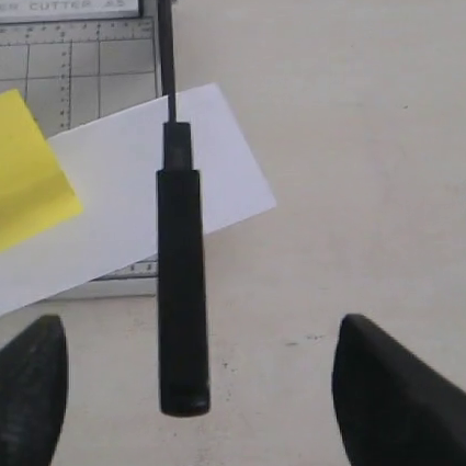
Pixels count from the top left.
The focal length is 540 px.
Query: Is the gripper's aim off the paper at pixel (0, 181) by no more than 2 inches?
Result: No.
